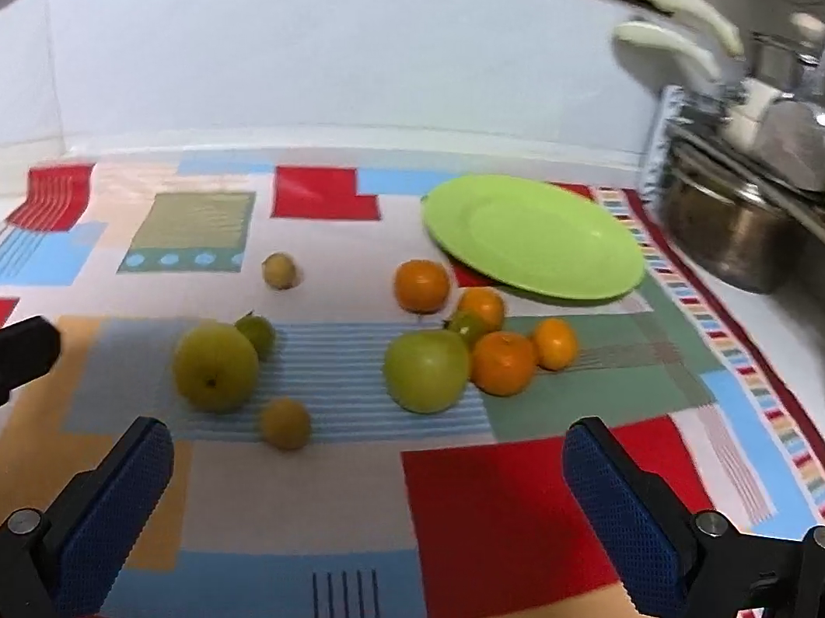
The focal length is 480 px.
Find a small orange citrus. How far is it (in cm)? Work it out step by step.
Location: (505, 358)
Opposite edges: (502, 396), (505, 332)
Span in the image = √((505 − 502)² + (396 − 332)²) = 64 px
Real span ≈ 3.9 cm
Distance from the camera = focal length × real span / span in the image = 480 × 3.9 / 64 = 29.2 cm
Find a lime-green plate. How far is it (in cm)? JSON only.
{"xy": [540, 239], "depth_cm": 44.4}
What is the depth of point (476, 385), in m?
0.292
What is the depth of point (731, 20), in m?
0.428
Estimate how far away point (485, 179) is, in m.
0.509
